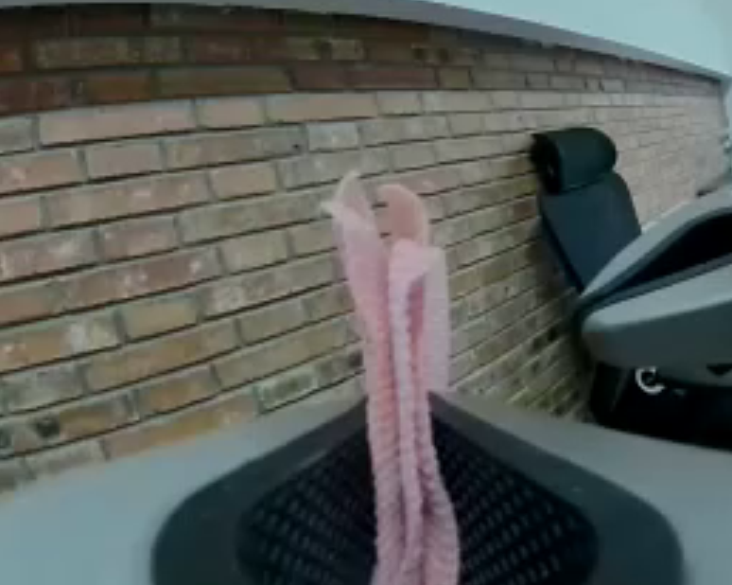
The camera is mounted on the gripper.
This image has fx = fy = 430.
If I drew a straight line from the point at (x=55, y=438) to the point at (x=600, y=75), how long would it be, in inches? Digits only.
72
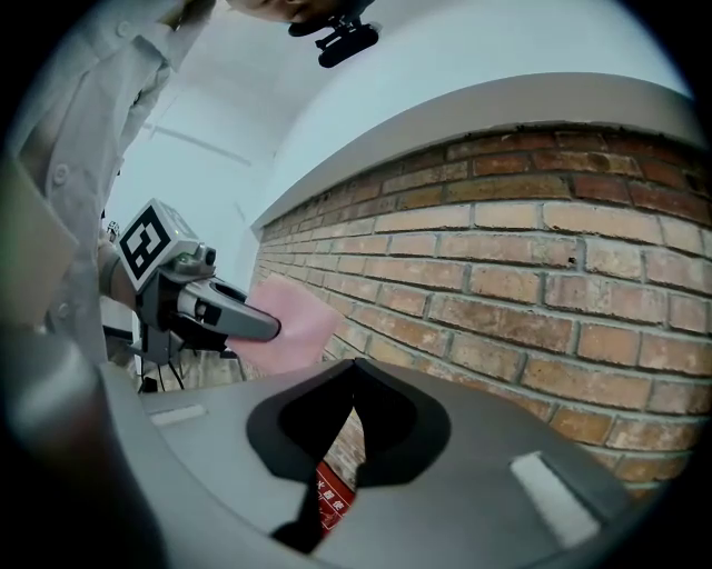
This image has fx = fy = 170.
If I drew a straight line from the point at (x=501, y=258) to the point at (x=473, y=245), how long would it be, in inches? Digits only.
2
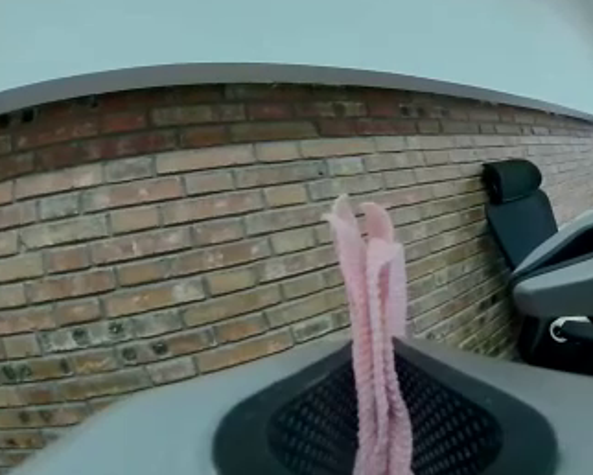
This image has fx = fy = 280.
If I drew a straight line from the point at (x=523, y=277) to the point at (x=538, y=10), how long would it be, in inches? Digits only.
81
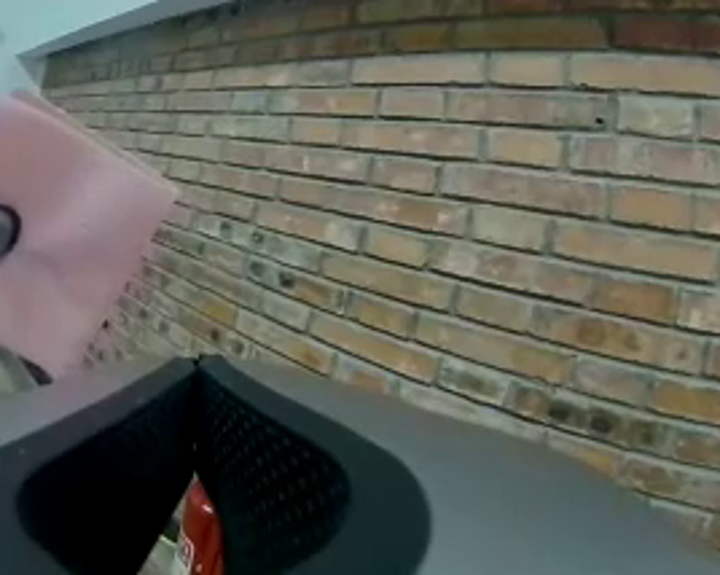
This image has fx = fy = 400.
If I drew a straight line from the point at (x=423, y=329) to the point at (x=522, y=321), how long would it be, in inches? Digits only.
6
